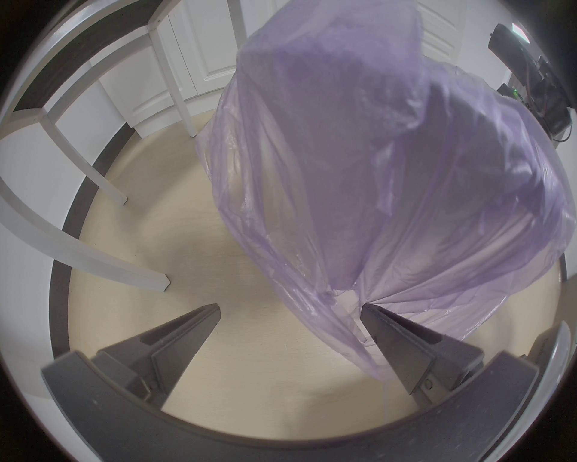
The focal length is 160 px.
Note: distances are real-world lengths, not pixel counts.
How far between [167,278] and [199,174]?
0.258 m

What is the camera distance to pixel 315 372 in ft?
0.568

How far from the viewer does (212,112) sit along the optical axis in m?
0.520

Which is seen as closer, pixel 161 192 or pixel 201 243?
pixel 201 243

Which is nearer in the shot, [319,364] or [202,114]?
[319,364]

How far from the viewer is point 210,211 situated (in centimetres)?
30.0

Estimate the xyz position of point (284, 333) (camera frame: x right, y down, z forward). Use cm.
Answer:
(-0.6, 14.8, 20.1)

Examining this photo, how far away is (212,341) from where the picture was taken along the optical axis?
0.198 meters

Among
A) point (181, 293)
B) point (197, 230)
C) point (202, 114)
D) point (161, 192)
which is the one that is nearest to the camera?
point (181, 293)

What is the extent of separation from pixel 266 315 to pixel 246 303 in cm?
3.5

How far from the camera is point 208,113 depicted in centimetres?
51.9

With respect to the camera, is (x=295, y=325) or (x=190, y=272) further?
(x=190, y=272)

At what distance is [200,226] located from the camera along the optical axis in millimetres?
286

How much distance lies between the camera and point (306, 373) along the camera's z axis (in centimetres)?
17.3

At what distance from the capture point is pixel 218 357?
186 mm

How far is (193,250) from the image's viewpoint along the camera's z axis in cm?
26.6

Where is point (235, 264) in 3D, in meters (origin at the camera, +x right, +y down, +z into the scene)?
(-0.088, 0.055, 0.250)

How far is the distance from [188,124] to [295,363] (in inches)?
26.58

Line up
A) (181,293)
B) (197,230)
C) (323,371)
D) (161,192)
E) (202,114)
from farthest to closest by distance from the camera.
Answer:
(202,114) > (161,192) > (197,230) > (181,293) > (323,371)

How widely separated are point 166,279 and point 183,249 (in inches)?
2.59

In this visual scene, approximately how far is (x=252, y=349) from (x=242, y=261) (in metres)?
0.139

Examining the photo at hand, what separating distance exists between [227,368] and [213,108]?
2.789 feet

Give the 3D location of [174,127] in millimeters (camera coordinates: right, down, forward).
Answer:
(-504, -459, 512)
